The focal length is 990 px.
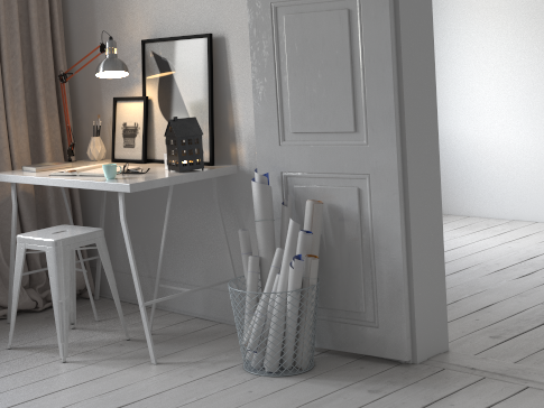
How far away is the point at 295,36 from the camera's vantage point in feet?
13.5

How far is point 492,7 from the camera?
7018 mm

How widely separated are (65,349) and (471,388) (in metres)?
1.70

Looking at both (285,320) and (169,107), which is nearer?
(285,320)

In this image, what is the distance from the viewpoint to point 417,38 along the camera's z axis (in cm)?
401

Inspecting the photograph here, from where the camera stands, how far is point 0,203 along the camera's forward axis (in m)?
5.07

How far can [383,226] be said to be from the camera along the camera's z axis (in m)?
4.04

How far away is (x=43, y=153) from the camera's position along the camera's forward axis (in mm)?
5193

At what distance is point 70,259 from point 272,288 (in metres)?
1.17

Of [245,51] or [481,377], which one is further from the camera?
[245,51]

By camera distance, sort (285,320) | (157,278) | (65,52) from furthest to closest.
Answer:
(65,52) > (157,278) > (285,320)

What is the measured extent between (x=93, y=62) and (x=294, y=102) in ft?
5.06

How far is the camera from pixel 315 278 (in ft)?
13.2

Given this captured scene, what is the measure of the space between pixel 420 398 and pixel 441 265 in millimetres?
677

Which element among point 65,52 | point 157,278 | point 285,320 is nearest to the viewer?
point 285,320

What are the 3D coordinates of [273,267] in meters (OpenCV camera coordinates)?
(0.00, 0.26, 4.12)

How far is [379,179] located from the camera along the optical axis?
402cm

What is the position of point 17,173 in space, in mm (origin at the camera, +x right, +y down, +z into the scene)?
(-1252, -149, 4802)

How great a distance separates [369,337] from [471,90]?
3509 mm

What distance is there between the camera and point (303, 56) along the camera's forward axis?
4113 mm

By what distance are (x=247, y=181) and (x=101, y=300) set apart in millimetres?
1299

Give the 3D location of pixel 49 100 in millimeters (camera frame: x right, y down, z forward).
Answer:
(-1198, -559, 5271)

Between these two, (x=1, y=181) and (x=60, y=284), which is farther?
(x=1, y=181)
